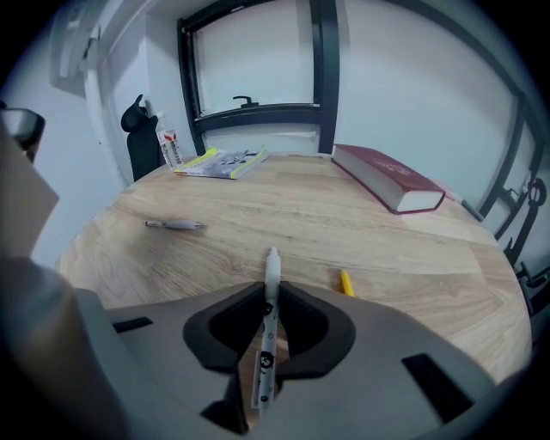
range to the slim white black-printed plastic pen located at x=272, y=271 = 12.4 cm.
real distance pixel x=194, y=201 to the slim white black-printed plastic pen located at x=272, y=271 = 20.3 cm.
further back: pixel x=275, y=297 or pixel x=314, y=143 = Pixel x=314, y=143.
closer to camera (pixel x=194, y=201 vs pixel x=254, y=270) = Pixel x=254, y=270.
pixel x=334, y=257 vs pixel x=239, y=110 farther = Pixel x=239, y=110.
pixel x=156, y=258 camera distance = 13.3 cm.
